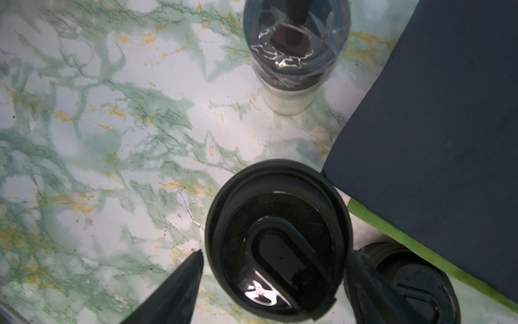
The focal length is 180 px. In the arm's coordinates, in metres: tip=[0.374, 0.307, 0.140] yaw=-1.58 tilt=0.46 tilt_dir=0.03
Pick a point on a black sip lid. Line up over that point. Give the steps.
Black sip lid: at (279, 232)
Going straight down, the gripper lands at: (271, 260)
Offset right in the picture ~ 0.004 m
Offset up in the picture ~ 0.014 m
Picture right, in the arm's axes = (cos(yaw), sin(yaw)) = (cos(-1.58), sin(-1.58)) = (-0.009, -1.000)
Picture up, in the arm's axes = (-sin(yaw), cos(yaw)) = (1.000, -0.009)
Move = offset right * picture right + offset up * picture up = 0.004 * (-0.009, -1.000) + 0.014 * (1.000, -0.009) = (0.014, -0.004) m
Goal = tip + move = (0.374, 0.307) + (0.014, -0.004) = (0.388, 0.303) m
Length of the move = sqrt(0.014**2 + (-0.004)**2) = 0.015 m
Lined up to begin with (within 0.02 m)? 0.015 < 0.02, so yes
